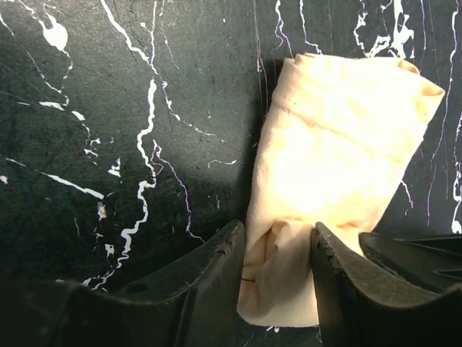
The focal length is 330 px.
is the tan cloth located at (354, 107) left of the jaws no
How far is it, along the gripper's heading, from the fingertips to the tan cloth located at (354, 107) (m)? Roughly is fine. 0.04
